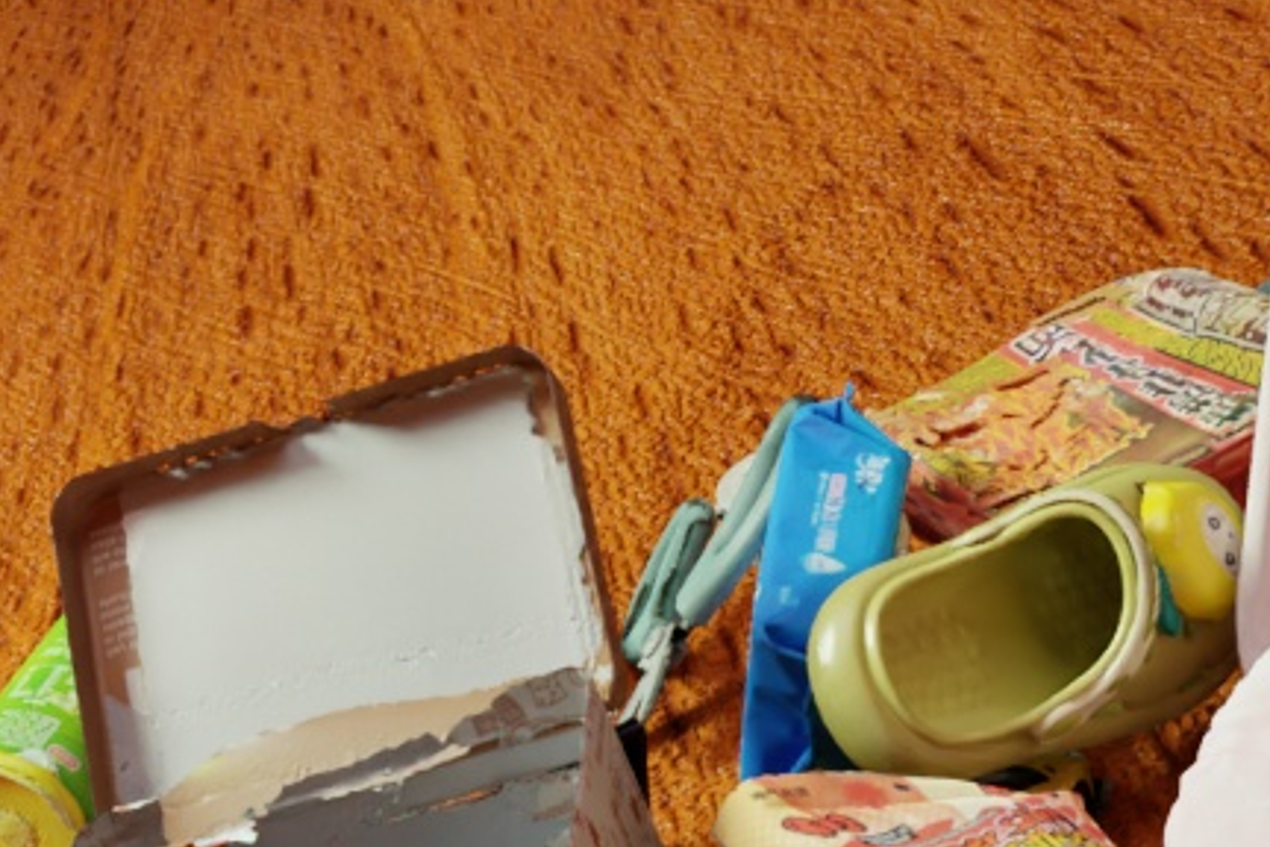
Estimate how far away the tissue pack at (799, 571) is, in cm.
98.3
